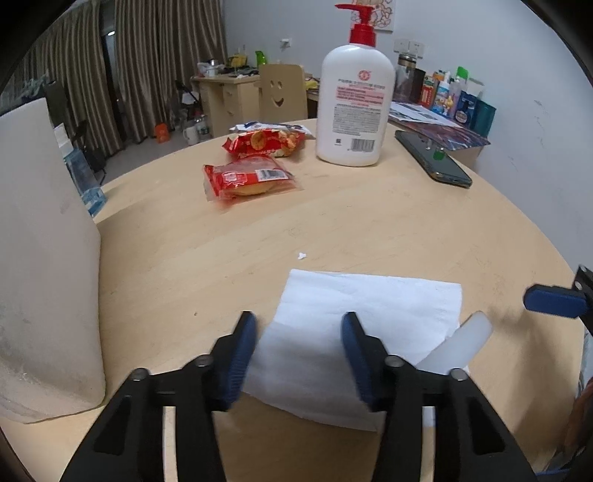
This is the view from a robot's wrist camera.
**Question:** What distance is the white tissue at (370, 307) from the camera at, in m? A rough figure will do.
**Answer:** The camera is 0.12 meters from the white tissue at (370, 307).

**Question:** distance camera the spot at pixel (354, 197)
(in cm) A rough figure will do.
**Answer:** 19 centimeters or so.

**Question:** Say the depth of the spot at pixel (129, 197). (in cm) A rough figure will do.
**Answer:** 20 centimeters.

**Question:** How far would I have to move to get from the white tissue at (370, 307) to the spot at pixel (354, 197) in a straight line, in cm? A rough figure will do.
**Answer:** Close to 11 centimeters.

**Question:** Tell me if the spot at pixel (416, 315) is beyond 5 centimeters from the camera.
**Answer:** yes

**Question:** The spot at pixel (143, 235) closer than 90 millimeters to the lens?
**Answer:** no

